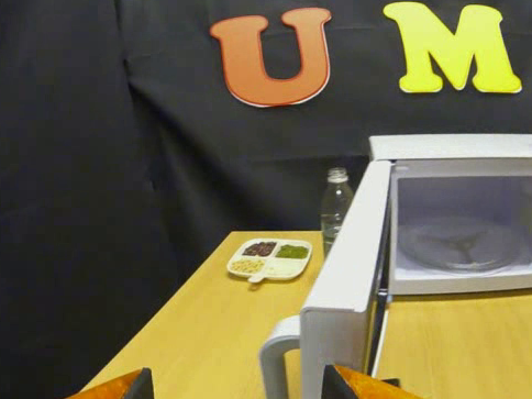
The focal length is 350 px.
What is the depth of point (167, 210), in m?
0.945
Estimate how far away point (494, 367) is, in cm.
30.9
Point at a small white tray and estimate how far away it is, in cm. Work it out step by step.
Position in the image: (278, 267)
Endpoints: (229, 259), (309, 259)
Size in pixels = 309 - 229 = 80 px
True size ≈ 15.7 cm
Depth = focal length × true size / size in pixels = 350 × 15.7 / 80 = 68.7 cm
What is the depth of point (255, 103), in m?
0.828
